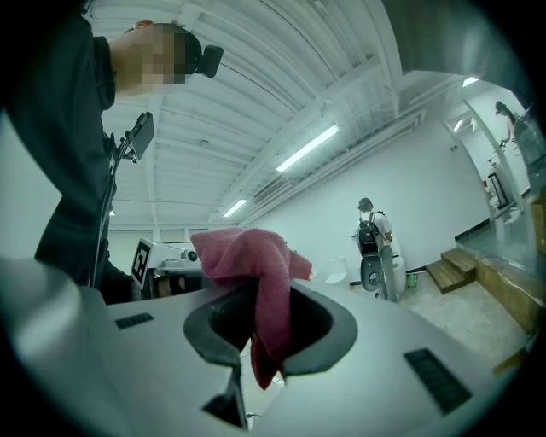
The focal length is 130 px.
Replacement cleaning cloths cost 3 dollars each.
Operator: Can you tell how far the pink cloth at (255, 265) is from the camera?
Robot: 0.09 meters
Operator: Range to point (319, 189)?
Robot: 3.03 meters
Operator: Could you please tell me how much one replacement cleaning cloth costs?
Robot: 3 dollars
Operator: Distance of point (260, 212) from the lens?
Robot: 4.02 meters
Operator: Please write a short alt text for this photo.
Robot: A gripper holds a dark pink cloth in a white room with people in the background.
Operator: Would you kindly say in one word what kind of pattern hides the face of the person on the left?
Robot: Pixelated
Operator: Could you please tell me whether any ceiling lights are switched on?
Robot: Yes, they are on.
Operator: From where this photo was taken, how far away is point (346, 138)?
Robot: 2.17 meters
